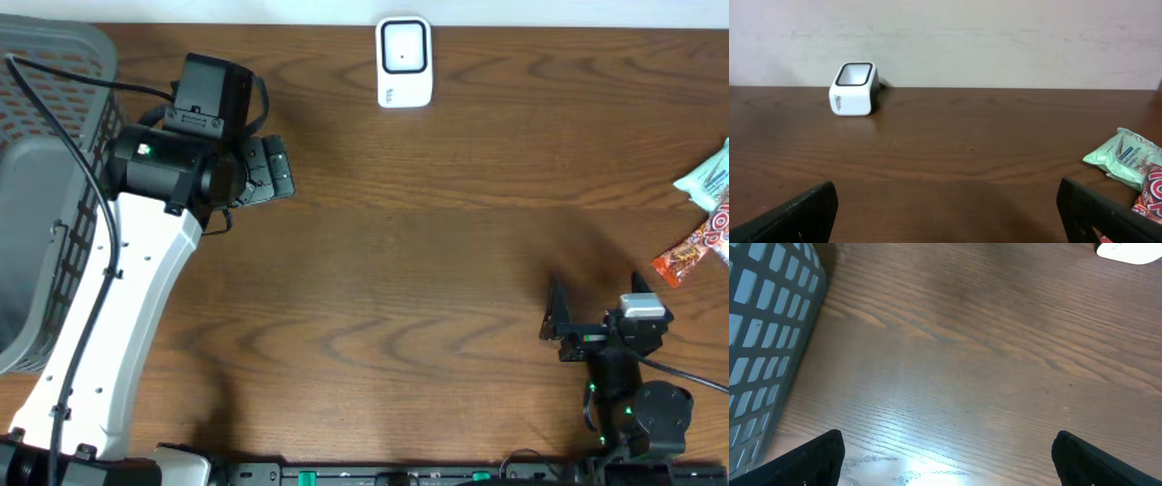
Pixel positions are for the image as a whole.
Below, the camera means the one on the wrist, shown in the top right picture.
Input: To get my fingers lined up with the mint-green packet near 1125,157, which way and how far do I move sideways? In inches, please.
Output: Right: 10.8 inches.
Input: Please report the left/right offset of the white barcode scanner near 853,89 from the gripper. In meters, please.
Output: Left: 0.189 meters.
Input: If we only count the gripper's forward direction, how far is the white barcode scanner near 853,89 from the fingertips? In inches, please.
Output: Approximately 14.5 inches.
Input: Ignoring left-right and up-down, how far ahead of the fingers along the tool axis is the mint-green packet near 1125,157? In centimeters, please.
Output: Approximately 20.8 centimeters.
